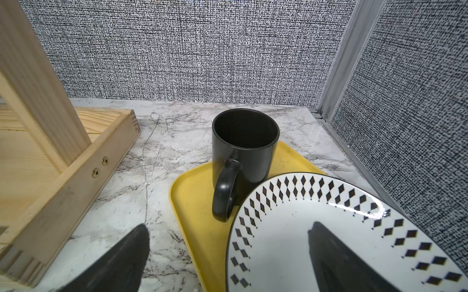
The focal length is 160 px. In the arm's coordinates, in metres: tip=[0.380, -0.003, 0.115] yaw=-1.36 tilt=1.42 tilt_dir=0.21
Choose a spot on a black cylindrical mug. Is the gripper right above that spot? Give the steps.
Black cylindrical mug: pixel (246, 131)
Where the gripper would land: (227, 274)
Offset right in the picture ≈ 0.023 m
Offset up in the picture ≈ 0.152 m
Picture right, in the arm's axes = (cos(yaw), sin(yaw)) = (cos(-1.36), sin(-1.36)) = (0.209, -0.978)
Picture up, in the arm's axes = (-sin(yaw), cos(yaw)) = (0.978, 0.209)
Move = offset right × picture right + offset up × picture up = 0.023 × (0.209, -0.978) + 0.152 × (0.978, 0.209) = (0.153, 0.009) m
Target = tip + move = (0.380, -0.003) + (0.153, 0.009) = (0.533, 0.006) m
Distance to move = √(0.153² + 0.009²) = 0.153 m
Lined up (within 0.02 m)? 0.153 ≥ 0.02, so no
